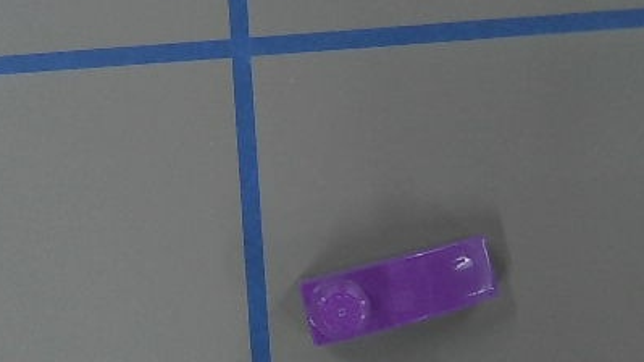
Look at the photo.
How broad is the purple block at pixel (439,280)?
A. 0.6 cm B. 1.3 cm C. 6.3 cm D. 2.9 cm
D
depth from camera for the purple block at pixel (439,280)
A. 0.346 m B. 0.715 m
A
